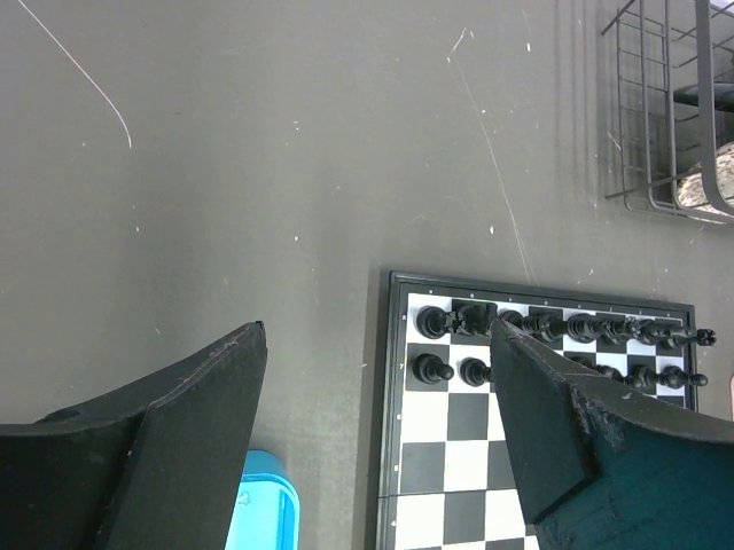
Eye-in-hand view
Of point (x=1, y=218) and point (x=533, y=135), which has the smaller depth?
Answer:
point (x=1, y=218)
Of point (x=571, y=209) and point (x=176, y=405), which has the smaller depth?
Answer:
point (x=176, y=405)
Of point (x=552, y=377) and point (x=653, y=185), which has the smaller depth?
Answer:
point (x=552, y=377)
Need depth of point (x=586, y=91) from the camera. (Unit: cm) Just the number.
Answer:
43.9
Q: distance between point (x=533, y=135) and point (x=571, y=209)? (Unit: cm) Just the number.
Answer:
7.7
In the actual world, point (x=552, y=377) is how far from point (x=176, y=405)? (Unit: cm) Just the number.
Answer:
7.6
